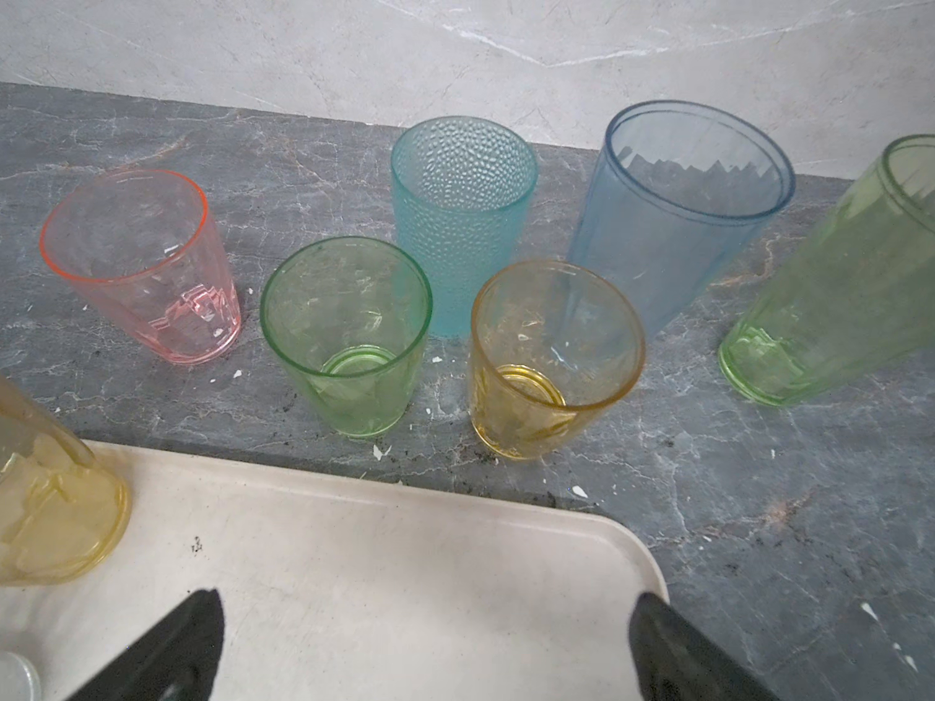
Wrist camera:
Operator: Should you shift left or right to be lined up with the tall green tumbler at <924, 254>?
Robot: I'm going with right.
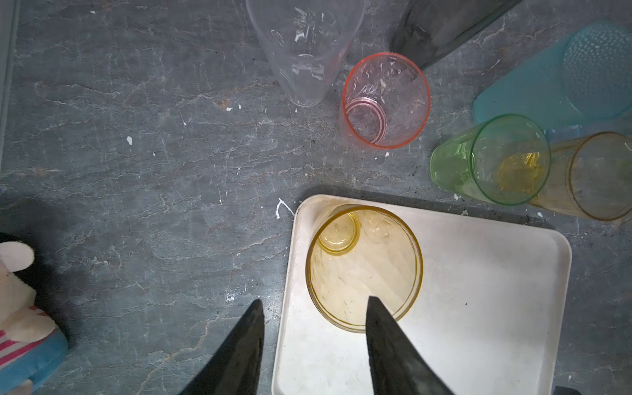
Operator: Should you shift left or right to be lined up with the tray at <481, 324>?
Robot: I'm going with right.
